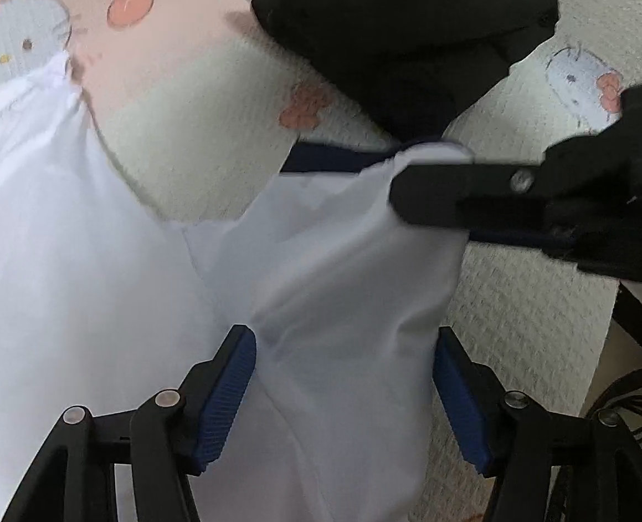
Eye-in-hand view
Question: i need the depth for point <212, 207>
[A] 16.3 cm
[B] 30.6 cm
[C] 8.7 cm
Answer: A

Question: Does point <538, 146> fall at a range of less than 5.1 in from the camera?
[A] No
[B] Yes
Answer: A

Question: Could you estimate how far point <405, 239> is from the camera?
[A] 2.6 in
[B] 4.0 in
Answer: B

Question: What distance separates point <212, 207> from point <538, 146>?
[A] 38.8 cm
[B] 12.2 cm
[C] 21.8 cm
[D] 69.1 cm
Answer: C

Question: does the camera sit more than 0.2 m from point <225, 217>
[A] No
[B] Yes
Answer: A

